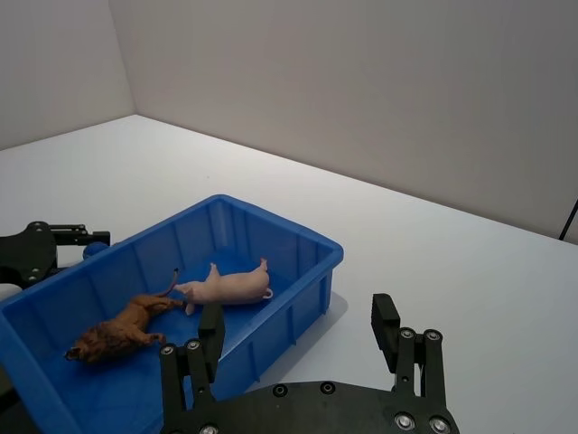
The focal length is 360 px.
Q1. How far away from the viewer does the spot at (47, 233) sit?
Options: 8.5 cm | 36.4 cm | 17.6 cm
A1. 36.4 cm

Q2. Farther one, the spot at (44, 46) or the spot at (551, 413)?
Options: the spot at (551, 413) | the spot at (44, 46)
A2. the spot at (44, 46)

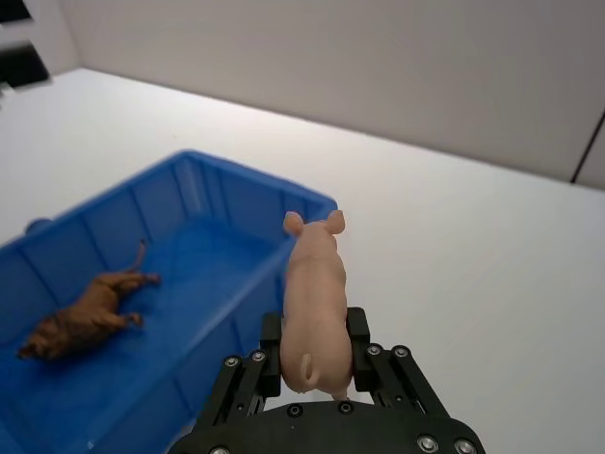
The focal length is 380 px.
Q3. How far away from the viewer does the spot at (424, 401) sit?
Options: 22.1 cm | 12.0 cm
A3. 12.0 cm

Q4. Farther one, the spot at (442, 325) or the spot at (270, 348)?
Options: the spot at (442, 325) | the spot at (270, 348)
A4. the spot at (442, 325)

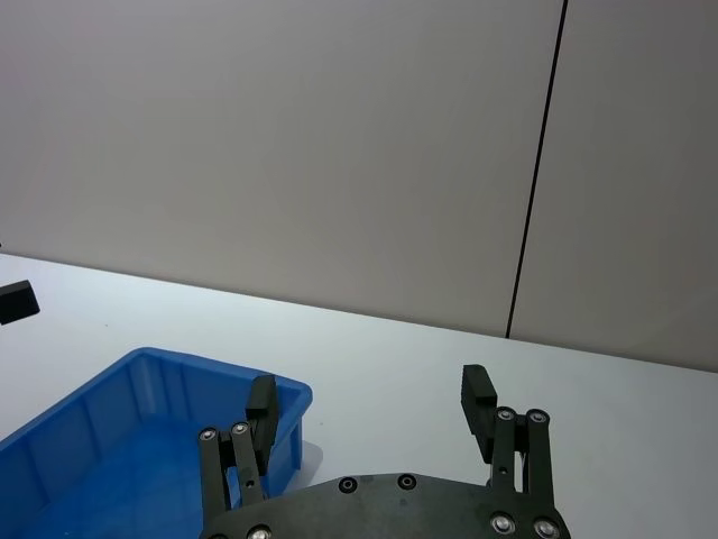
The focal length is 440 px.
Q5. How far away from the viewer does the spot at (129, 393) sit?
Options: 20.6 cm | 39.0 cm | 73.9 cm
A5. 39.0 cm

Q6. Farther one, the spot at (522, 166) or the spot at (357, 288)?
Options: the spot at (357, 288) | the spot at (522, 166)
A6. the spot at (357, 288)

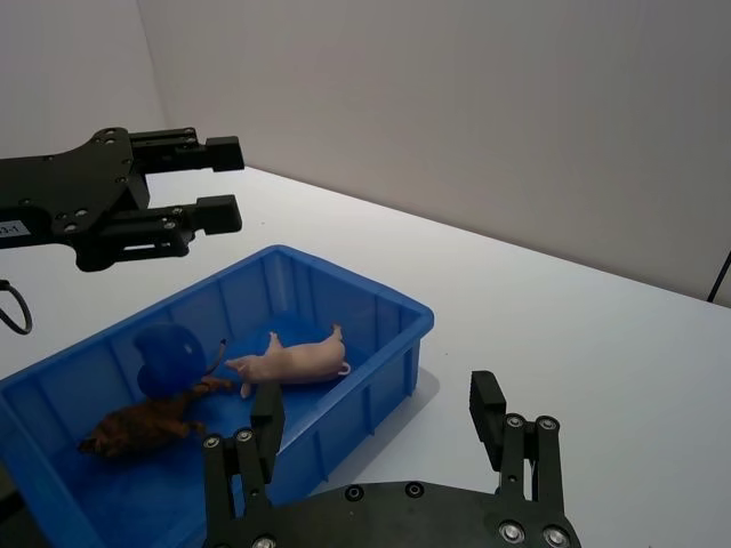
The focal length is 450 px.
Q7. How far away from the viewer does the spot at (217, 43) sit?
Options: 72.0 cm | 155.3 cm
A7. 72.0 cm

Q8. Farther one, the spot at (363, 444) or the spot at (252, 39)?
Options: the spot at (252, 39) | the spot at (363, 444)
A8. the spot at (252, 39)

